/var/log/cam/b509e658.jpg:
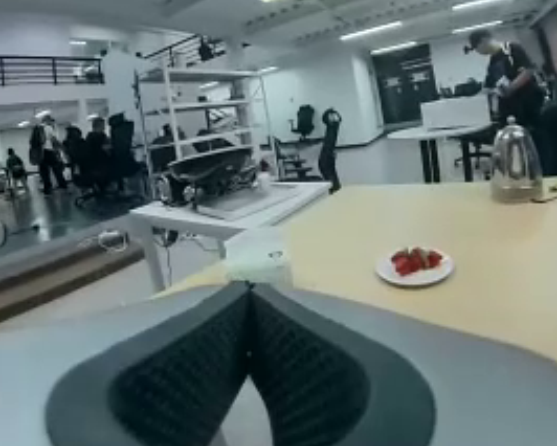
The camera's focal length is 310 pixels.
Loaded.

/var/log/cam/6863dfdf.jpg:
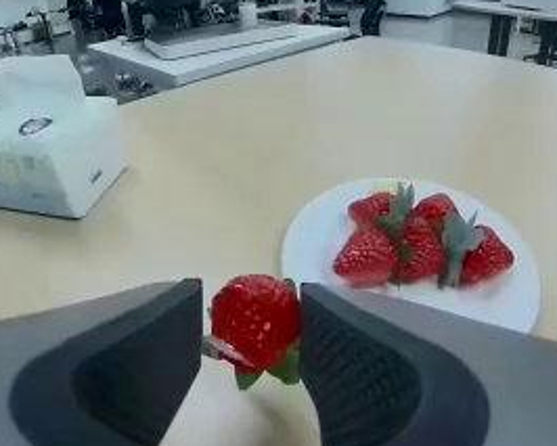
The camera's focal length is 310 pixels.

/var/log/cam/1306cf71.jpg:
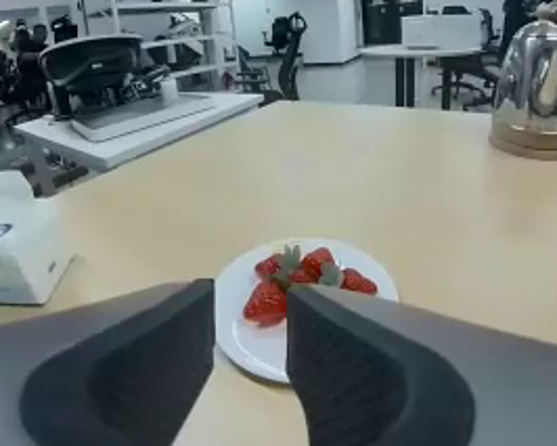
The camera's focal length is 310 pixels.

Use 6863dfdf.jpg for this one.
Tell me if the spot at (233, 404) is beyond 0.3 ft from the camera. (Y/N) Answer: Y
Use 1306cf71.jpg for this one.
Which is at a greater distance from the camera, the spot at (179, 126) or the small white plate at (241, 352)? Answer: the spot at (179, 126)
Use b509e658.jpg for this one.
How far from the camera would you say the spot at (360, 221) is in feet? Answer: approximately 3.1 ft
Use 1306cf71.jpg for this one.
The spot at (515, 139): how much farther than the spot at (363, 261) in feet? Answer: approximately 0.5 ft
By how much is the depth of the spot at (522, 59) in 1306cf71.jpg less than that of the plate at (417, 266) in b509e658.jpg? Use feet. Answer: 0.7 ft
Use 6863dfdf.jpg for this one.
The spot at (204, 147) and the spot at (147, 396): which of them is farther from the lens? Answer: the spot at (204, 147)
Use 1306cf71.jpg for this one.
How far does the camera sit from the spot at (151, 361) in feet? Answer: approximately 0.3 ft
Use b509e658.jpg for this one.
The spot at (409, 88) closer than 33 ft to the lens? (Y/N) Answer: Y
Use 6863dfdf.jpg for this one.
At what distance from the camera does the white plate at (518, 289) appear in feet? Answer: approximately 0.5 ft
